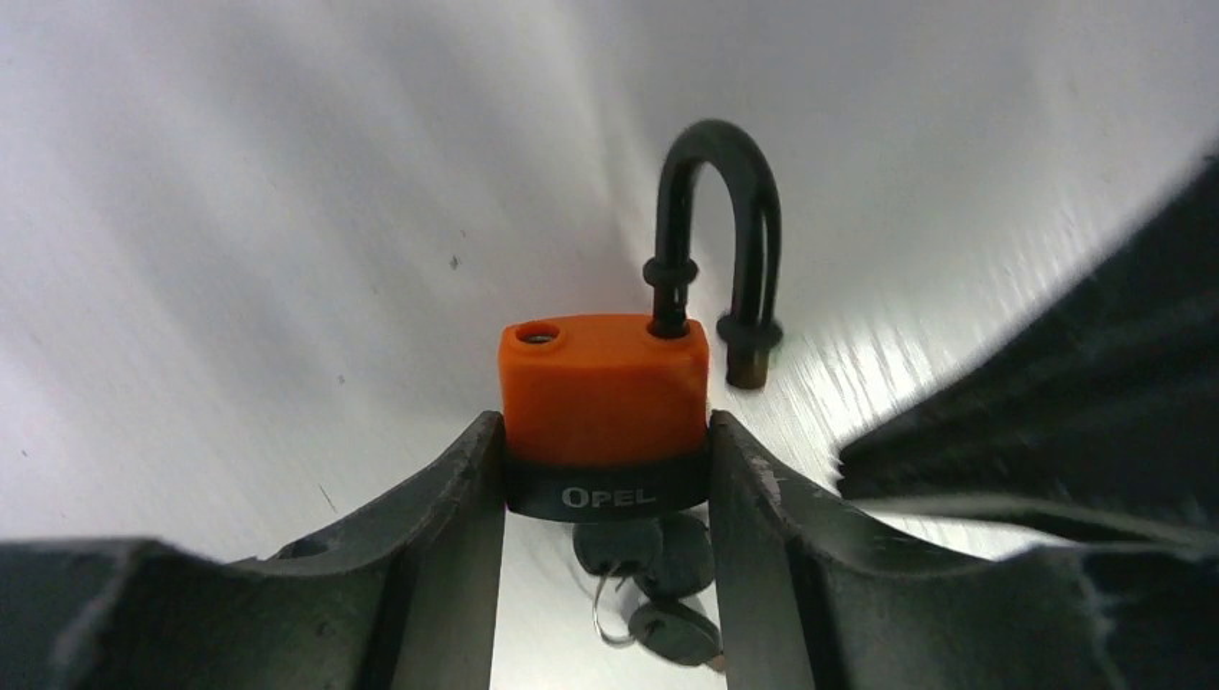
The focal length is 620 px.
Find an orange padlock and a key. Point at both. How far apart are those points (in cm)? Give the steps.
Orange padlock: pixel (603, 373), depth ~ 11.9 cm
Key: pixel (679, 575), depth ~ 15.3 cm
Gap across the image ~ 5.4 cm
Depth gap = 15.3 - 11.9 = 3.4 cm
Straight-line distance = sqrt(gap across the image**2 + depth gap**2) = sqrt(5.4**2 + 3.4**2) = 6.4 cm
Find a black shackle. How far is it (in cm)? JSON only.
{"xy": [713, 143], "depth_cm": 10.8}
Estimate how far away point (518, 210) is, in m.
0.142
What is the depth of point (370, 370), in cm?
15.2
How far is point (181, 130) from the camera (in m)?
0.138
